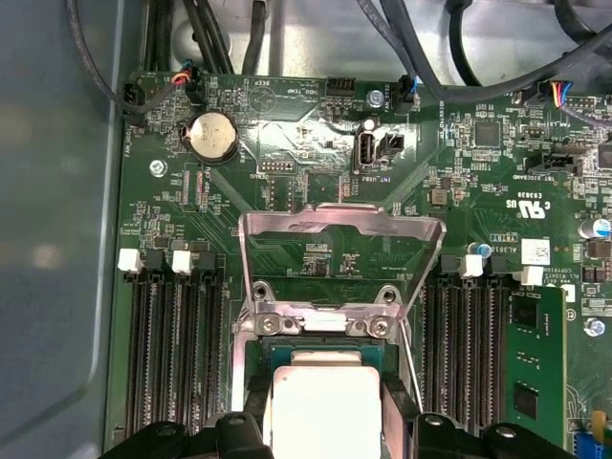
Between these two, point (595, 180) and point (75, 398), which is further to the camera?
point (595, 180)

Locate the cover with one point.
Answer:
(330,217)

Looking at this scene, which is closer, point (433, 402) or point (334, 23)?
point (433, 402)

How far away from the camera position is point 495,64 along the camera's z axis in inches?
7.39

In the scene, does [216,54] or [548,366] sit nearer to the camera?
[548,366]

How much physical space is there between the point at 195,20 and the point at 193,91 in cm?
4.9

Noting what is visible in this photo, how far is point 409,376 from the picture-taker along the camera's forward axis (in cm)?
16.1

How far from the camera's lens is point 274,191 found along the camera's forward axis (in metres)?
0.17

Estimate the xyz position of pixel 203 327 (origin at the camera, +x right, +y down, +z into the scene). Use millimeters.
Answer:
(-42, 39, 159)

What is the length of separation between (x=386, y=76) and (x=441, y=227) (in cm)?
8.0

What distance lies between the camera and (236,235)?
0.543 ft

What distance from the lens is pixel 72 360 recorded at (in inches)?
5.39

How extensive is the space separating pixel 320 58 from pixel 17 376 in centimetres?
17.5

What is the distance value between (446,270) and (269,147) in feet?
0.30

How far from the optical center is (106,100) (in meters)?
0.15

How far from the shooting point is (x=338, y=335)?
156 millimetres

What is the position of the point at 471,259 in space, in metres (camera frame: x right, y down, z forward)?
(0.066, 0.010, 0.149)

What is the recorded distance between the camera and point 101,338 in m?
0.15
